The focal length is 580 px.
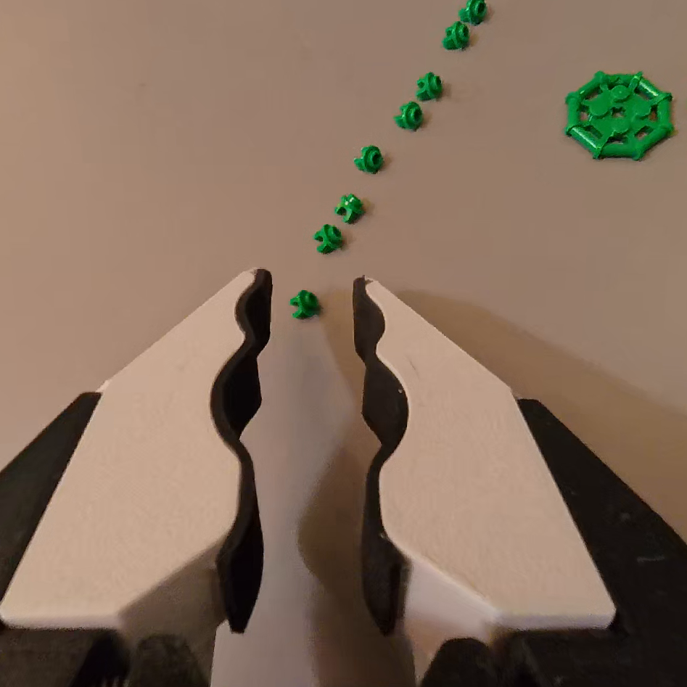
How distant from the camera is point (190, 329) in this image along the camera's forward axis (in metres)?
0.112

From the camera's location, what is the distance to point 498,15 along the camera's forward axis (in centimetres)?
19.1

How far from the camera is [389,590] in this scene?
7.8 centimetres

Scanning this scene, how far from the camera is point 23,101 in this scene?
206mm

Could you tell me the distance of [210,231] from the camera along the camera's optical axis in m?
0.180

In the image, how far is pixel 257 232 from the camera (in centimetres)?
17.8

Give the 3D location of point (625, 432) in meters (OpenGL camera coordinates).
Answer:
(0.070, -0.022, -0.148)

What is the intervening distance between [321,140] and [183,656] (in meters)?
0.159

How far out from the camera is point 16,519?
7.3 centimetres

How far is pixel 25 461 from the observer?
8.1 centimetres

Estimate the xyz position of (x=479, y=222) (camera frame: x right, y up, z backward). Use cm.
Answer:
(3.9, 3.5, -17.0)

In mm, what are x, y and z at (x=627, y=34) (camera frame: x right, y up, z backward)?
(87, 95, -183)

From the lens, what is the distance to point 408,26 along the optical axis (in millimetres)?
195
